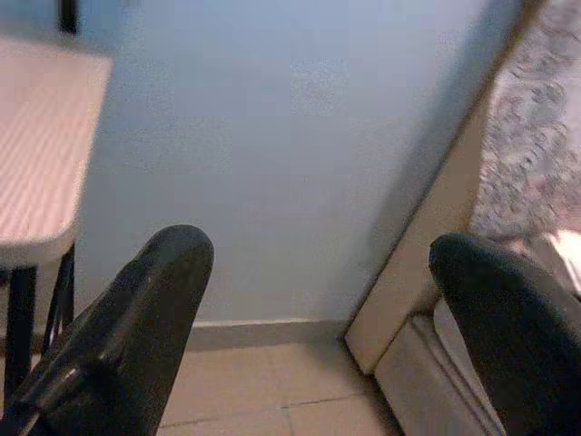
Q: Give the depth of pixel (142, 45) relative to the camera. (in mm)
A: 482
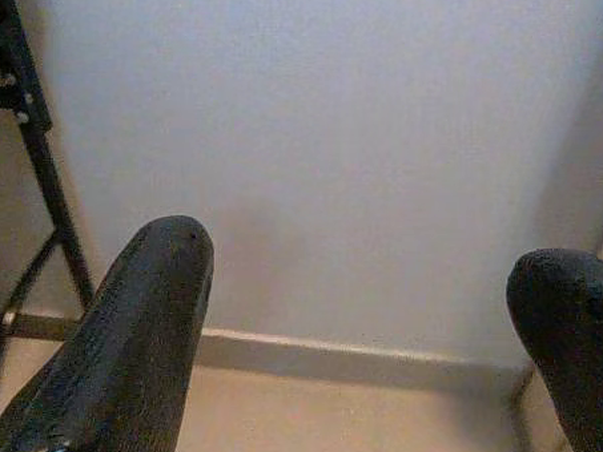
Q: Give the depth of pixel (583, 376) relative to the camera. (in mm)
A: 77
